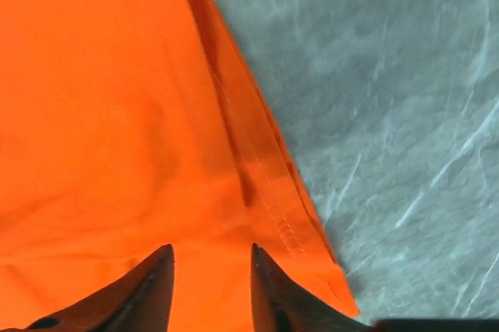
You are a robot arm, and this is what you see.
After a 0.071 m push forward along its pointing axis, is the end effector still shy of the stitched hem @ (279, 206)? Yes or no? no
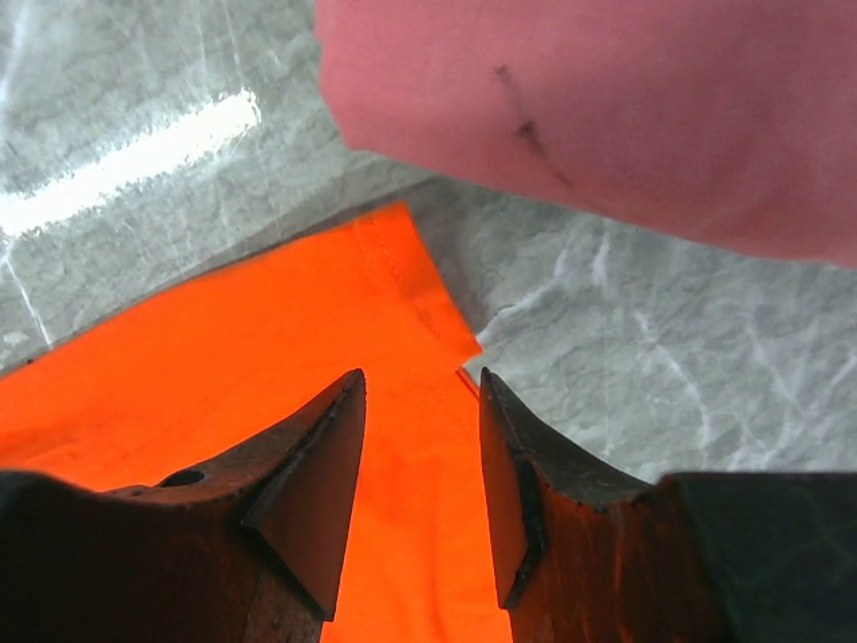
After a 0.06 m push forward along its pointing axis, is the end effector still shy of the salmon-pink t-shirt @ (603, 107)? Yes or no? no
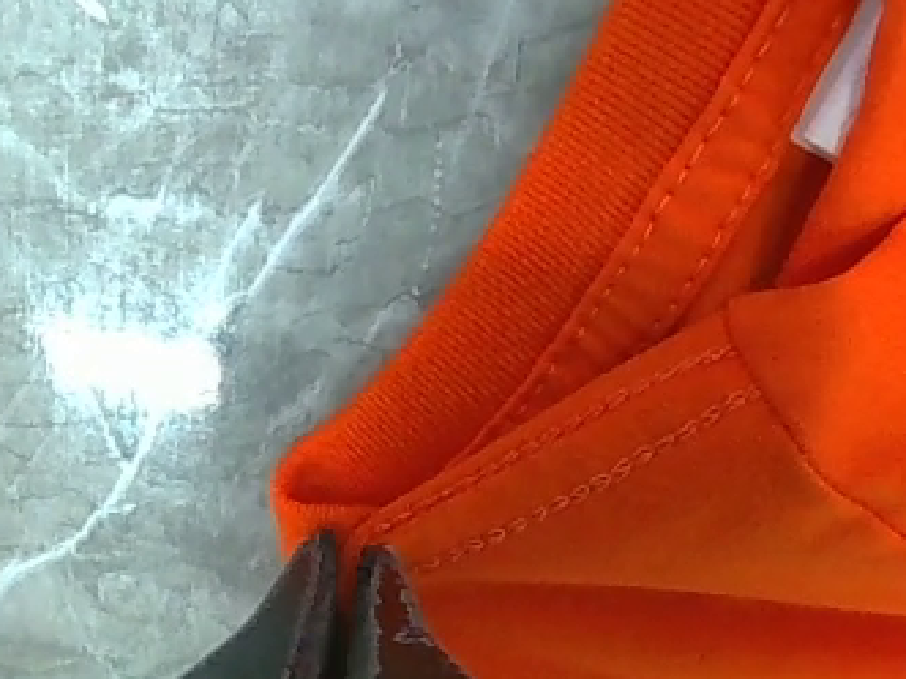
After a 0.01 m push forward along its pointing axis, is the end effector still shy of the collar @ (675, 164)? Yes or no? yes
